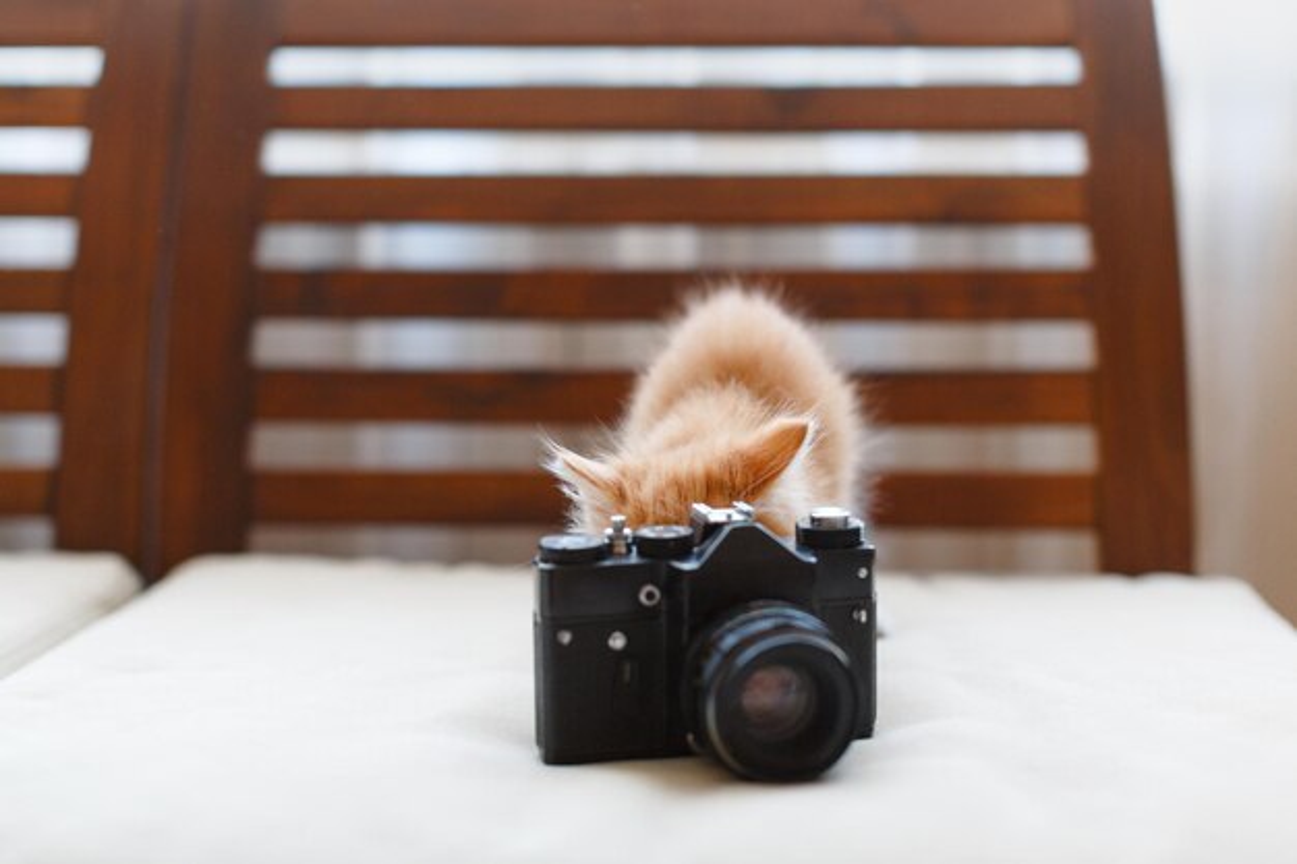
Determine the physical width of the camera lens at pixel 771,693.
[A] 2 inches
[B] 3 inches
B
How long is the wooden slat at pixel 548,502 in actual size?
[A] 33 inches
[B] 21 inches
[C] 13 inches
B
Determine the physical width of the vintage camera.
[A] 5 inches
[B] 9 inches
A
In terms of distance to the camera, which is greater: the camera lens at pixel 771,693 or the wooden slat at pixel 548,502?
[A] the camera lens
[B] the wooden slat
B
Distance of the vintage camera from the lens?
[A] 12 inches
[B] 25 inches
B
